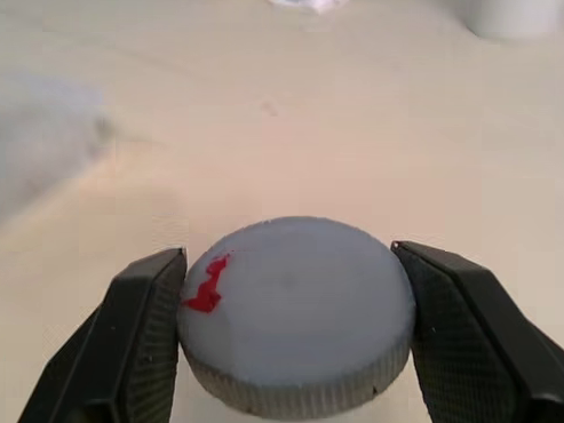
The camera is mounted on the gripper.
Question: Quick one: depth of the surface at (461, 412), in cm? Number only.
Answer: 6.9

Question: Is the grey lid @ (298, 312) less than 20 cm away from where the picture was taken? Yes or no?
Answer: yes

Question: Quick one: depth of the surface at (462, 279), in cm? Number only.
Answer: 7.4

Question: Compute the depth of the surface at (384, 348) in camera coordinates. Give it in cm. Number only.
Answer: 7.6

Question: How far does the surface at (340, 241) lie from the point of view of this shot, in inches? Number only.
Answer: 3.9

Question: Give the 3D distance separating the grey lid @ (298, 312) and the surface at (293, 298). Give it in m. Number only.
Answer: 0.003

